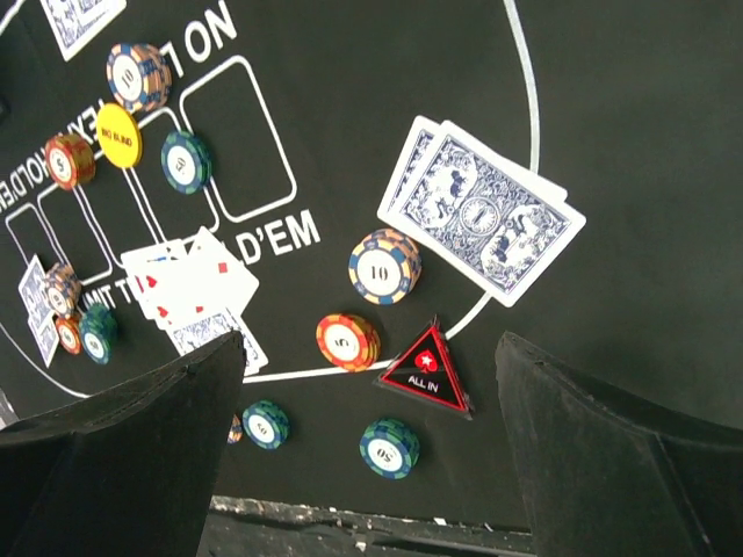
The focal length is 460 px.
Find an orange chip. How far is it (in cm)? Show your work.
Pixel: (347, 340)
Opposite edges: (317, 342), (379, 342)
Span in pixels = 379 - 317 = 62 px
Actual span ≈ 4.4 cm
Depth = focal length × actual span / span in pixels = 460 × 4.4 / 62 = 32.6 cm
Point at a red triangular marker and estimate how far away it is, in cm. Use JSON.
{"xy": [426, 371], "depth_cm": 28.8}
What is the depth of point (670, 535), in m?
0.06
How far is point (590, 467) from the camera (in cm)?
8.4
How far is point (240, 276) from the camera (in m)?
0.34
